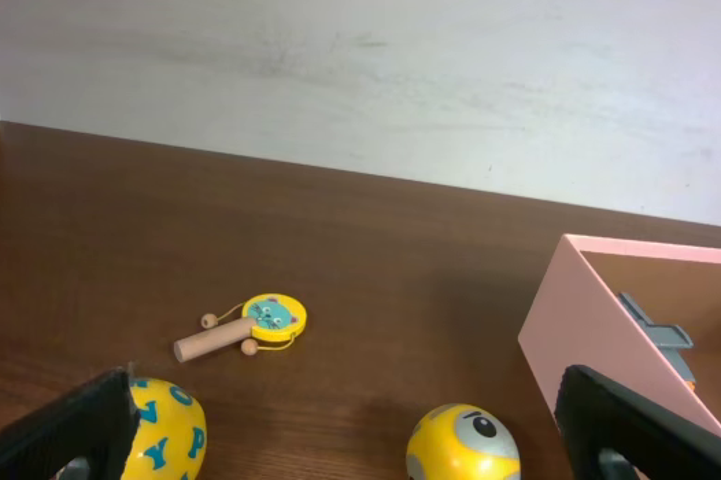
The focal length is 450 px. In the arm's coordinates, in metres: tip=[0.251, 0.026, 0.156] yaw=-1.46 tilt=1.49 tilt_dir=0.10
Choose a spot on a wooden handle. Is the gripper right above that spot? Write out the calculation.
Wooden handle: at (210, 340)
Where the gripper would land: below the image
Gap right in the image ≈ -0.078 m
Gap up in the image ≈ 0.163 m
Image right, in the arm's axes = (cos(yaw), sin(yaw)) = (cos(-1.46), sin(-1.46)) = (0.111, -0.994)
Image up, in the arm's axes = (-sin(yaw), cos(yaw)) = (0.994, 0.111)
Move = gap right * image right + gap up * image up = -0.078 * (0.111, -0.994) + 0.163 * (0.994, 0.111) = (0.153, 0.096) m
Target = tip + move = (0.251, 0.026) + (0.153, 0.096) = (0.404, 0.122) m
Distance to move = sqrt(0.153^2 + 0.096^2) = 0.181 m
Lined up (within 0.02 m)? 0.181 >= 0.02, so no
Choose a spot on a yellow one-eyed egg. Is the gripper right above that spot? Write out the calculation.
Yellow one-eyed egg: at (461, 446)
Where the gripper would land: below the image
Gap right in the image ≈ 0.069 m
Gap up in the image ≈ 0.069 m
Image right, in the arm's axes = (cos(yaw), sin(yaw)) = (cos(-1.46), sin(-1.46)) = (0.111, -0.994)
Image up, in the arm's axes = (-sin(yaw), cos(yaw)) = (0.994, 0.111)
Move = gap right * image right + gap up * image up = 0.069 * (0.111, -0.994) + 0.069 * (0.994, 0.111) = (0.076, -0.061) m
Target = tip + move = (0.251, 0.026) + (0.076, -0.061) = (0.327, -0.035) m
Distance to move = sqrt(0.076^2 + (-0.061)^2) = 0.097 m
Lined up (within 0.02 m)? 0.097 >= 0.02, so no
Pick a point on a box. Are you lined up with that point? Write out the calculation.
Box: at (713, 290)
Where the gripper would land: below the image
Gap right in the image ≈ 0.293 m
Gap up in the image ≈ 0.204 m
Image right, in the arm's axes = (cos(yaw), sin(yaw)) = (cos(-1.46), sin(-1.46)) = (0.111, -0.994)
Image up, in the arm's axes = (-sin(yaw), cos(yaw)) = (0.994, 0.111)
Move = gap right * image right + gap up * image up = 0.293 * (0.111, -0.994) + 0.204 * (0.994, 0.111) = (0.235, -0.269) m
Target = tip + move = (0.251, 0.026) + (0.235, -0.269) = (0.486, -0.243) m
Distance to move = sqrt(0.235^2 + (-0.269)^2) = 0.357 m
Lined up (within 0.02 m)? 0.357 >= 0.02, so no
